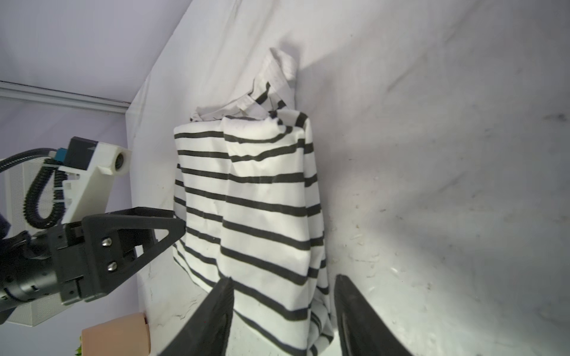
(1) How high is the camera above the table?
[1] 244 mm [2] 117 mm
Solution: 2
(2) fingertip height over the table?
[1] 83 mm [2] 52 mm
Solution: 2
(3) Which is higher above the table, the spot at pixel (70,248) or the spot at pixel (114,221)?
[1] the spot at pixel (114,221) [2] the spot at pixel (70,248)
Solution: 2
